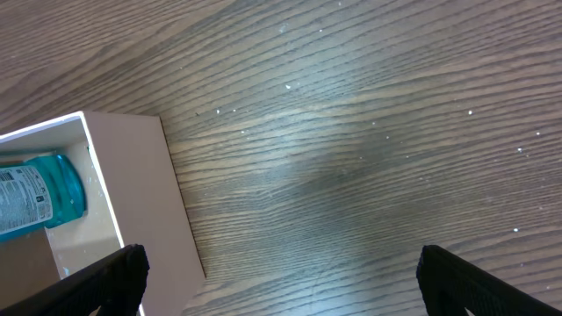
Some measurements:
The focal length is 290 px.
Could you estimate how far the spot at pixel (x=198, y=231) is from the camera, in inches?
About 12.2 in from the camera.

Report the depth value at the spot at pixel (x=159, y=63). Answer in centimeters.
It's roughly 29.9 cm from the lens.

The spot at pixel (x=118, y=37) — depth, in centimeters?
Approximately 30.3 cm.

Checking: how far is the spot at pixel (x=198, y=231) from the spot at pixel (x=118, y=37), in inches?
I'd say 8.9 in.

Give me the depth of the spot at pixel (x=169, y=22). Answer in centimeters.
About 29.3 cm from the camera.

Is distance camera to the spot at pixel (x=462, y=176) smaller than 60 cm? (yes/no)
Yes.

